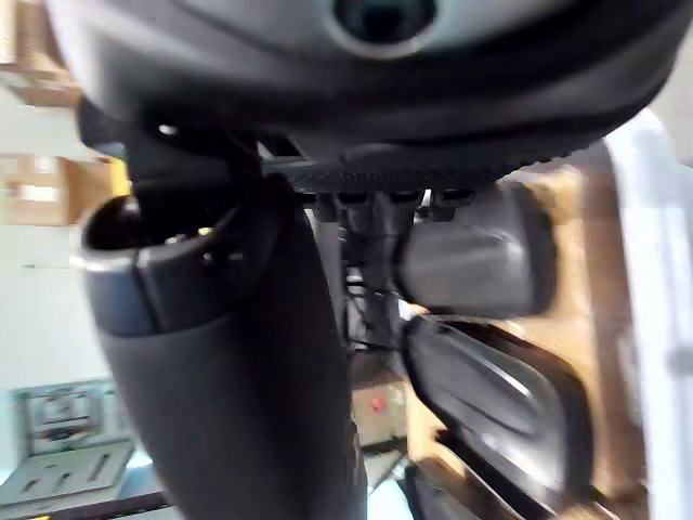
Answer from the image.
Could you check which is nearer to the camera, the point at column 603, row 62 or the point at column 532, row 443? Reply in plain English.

The closer one is the point at column 603, row 62.

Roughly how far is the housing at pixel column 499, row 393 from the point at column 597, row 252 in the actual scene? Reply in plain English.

They're about 14.7 cm apart.

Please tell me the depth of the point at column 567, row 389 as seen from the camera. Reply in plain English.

25.8 cm or so.

